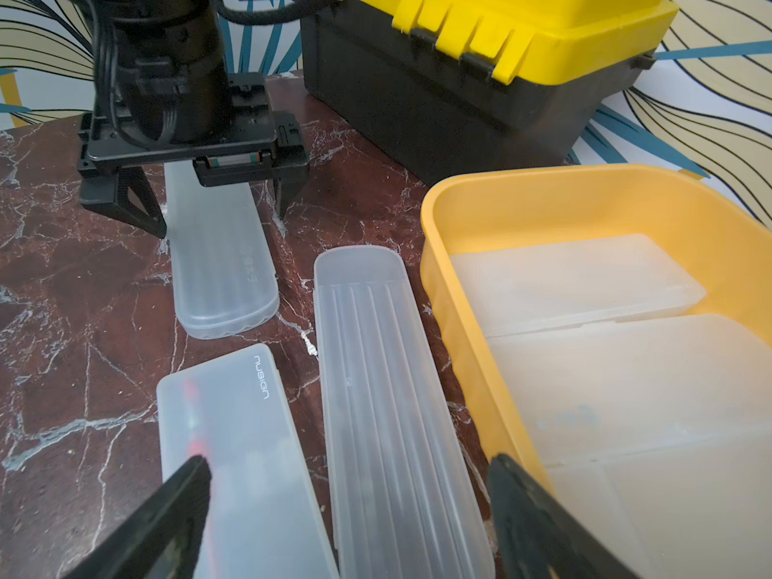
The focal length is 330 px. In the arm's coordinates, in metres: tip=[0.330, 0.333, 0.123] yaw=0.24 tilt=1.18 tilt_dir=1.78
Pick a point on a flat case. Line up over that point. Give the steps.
Flat case: pixel (239, 451)
Going straight down, the gripper lands at: (331, 518)
Error right in the picture ≈ -0.052 m
Error up in the picture ≈ 0.027 m
Picture right, in the arm's axes = (cos(yaw), sin(yaw)) = (cos(0.24), sin(0.24)) = (0.971, 0.238)
Picture up, in the arm's axes = (-sin(yaw), cos(yaw)) = (-0.238, 0.971)
Move = error right * picture right + error up * picture up = -0.052 * (0.971, 0.238) + 0.027 * (-0.238, 0.971) = (-0.057, 0.014) m
Target = tip + move = (0.330, 0.333) + (-0.057, 0.014) = (0.273, 0.347) m
Distance to move = sqrt((-0.057)^2 + 0.014^2) = 0.059 m
Lined up already (within 0.02 m)? 0.059 >= 0.02, so no
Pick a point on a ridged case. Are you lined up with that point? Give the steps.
Ridged case: pixel (388, 402)
Going straight down, the gripper lands at: (331, 518)
Error right in the picture ≈ 0.032 m
Error up in the picture ≈ 0.057 m
Picture right, in the arm's axes = (cos(yaw), sin(yaw)) = (cos(0.24), sin(0.24)) = (0.971, 0.238)
Picture up, in the arm's axes = (-sin(yaw), cos(yaw)) = (-0.238, 0.971)
Move = error right * picture right + error up * picture up = 0.032 * (0.971, 0.238) + 0.057 * (-0.238, 0.971) = (0.018, 0.063) m
Target = tip + move = (0.330, 0.333) + (0.018, 0.063) = (0.348, 0.396) m
Distance to move = sqrt(0.018^2 + 0.063^2) = 0.066 m
Lined up (within 0.02 m)? 0.066 >= 0.02, so no
